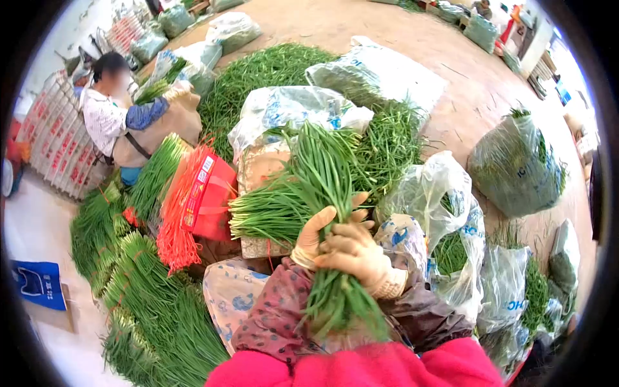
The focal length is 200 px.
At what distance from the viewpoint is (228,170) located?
723mm

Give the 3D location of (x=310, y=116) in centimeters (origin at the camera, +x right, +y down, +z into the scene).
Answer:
(2.9, -33.6, 78.8)

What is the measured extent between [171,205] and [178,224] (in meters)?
0.08

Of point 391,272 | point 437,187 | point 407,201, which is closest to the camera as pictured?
point 391,272

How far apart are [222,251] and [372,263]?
0.87 meters

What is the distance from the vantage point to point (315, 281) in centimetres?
30.1

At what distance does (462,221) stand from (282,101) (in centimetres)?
91.1

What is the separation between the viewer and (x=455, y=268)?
62.2 cm

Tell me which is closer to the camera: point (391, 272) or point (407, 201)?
point (391, 272)

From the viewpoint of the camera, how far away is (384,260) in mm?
300

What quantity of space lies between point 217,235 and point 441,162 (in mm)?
879

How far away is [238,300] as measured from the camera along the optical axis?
16.53 inches

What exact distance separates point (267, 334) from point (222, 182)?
528 mm

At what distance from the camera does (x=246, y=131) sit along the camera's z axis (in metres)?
0.75

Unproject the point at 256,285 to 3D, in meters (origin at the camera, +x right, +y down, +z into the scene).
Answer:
(-0.120, 0.230, 0.461)

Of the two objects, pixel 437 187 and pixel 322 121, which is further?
pixel 322 121

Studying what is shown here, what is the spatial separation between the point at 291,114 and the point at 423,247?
2.327ft

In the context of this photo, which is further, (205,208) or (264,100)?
(264,100)

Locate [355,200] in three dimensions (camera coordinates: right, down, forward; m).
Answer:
(0.093, 0.008, 0.350)

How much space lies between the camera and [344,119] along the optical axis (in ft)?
2.41

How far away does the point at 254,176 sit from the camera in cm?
74.6

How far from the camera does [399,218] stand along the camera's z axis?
1.938 ft

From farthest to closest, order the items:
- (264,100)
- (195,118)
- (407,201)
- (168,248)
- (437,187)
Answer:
(195,118) > (264,100) > (407,201) > (437,187) > (168,248)
